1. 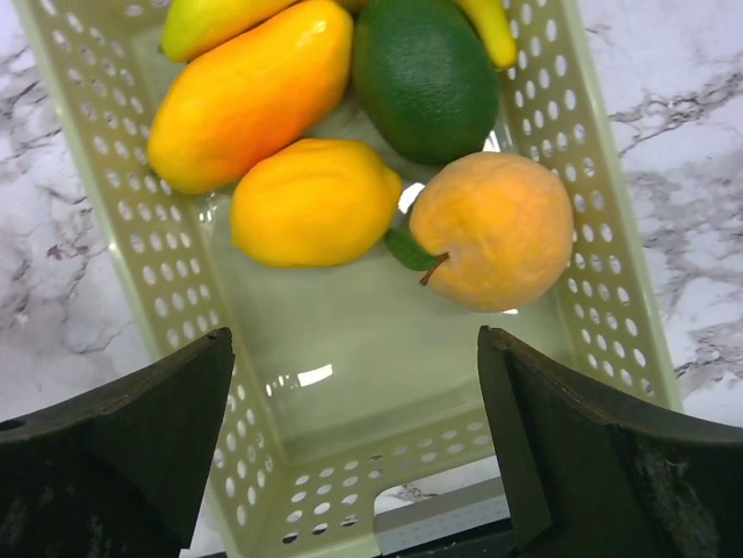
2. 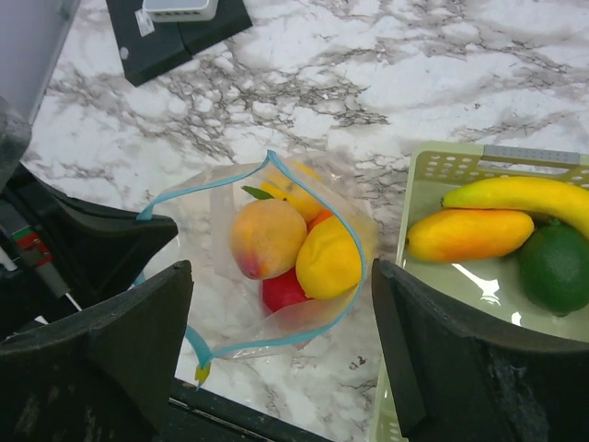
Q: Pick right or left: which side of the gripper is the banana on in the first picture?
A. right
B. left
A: A. right
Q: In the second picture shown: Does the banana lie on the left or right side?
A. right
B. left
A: A. right
